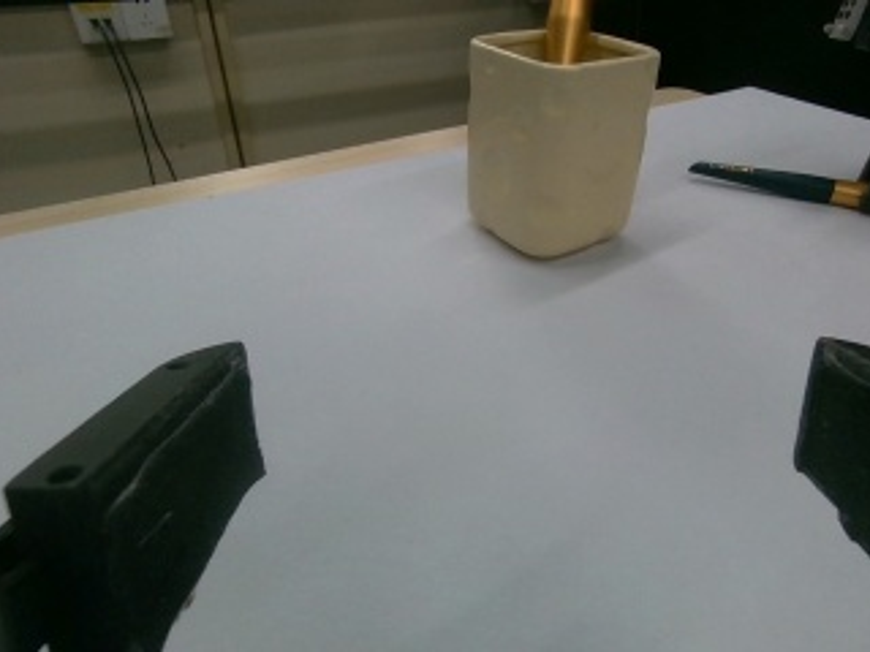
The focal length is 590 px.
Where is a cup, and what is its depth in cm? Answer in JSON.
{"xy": [558, 115], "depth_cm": 28.6}
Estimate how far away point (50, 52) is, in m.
1.12
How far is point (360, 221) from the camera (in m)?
0.38
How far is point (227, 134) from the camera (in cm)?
138.5
